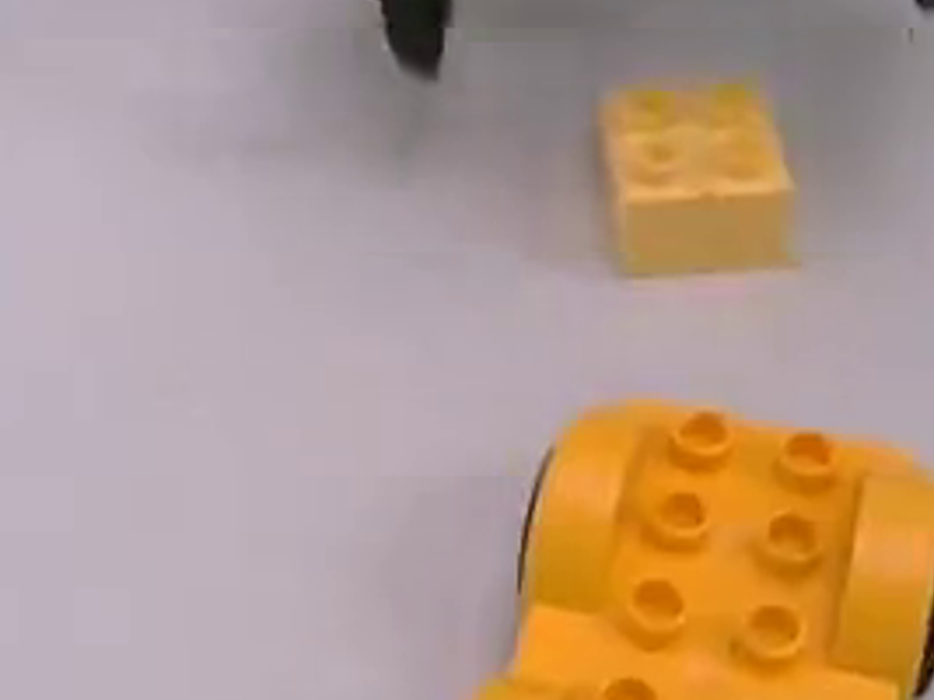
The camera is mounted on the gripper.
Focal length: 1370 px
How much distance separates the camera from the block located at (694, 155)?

about 26.5 cm

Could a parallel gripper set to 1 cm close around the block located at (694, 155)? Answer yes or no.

no

